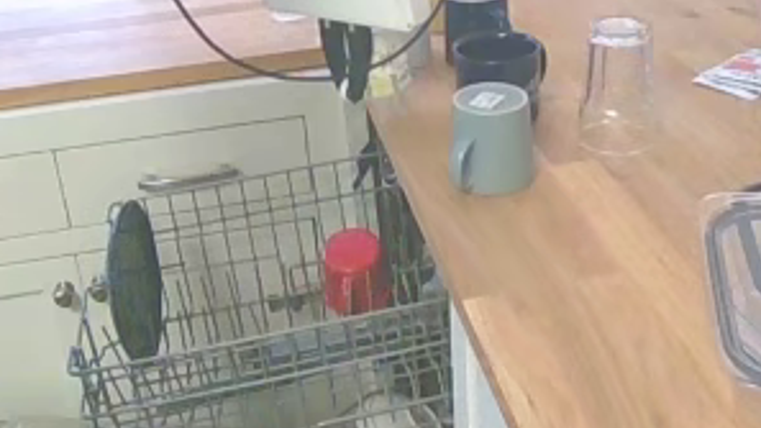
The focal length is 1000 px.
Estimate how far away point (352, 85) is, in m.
1.109
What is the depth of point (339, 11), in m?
1.066
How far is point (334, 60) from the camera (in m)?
1.108
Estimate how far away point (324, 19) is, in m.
1.092
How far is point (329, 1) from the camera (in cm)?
106.8
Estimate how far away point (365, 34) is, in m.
1.085
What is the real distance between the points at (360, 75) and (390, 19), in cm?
9.8
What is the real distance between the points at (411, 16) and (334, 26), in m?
0.110
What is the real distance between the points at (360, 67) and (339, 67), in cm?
2.5
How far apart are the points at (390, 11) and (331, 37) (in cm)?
9.7
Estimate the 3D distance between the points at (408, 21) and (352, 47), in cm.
9.2
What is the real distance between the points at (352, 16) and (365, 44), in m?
0.045
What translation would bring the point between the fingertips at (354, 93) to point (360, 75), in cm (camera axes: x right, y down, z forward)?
0.7, -2.0, -2.4
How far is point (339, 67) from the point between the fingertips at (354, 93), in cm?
3.8
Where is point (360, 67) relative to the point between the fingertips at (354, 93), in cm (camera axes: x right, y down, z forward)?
0.7, -2.8, -3.0
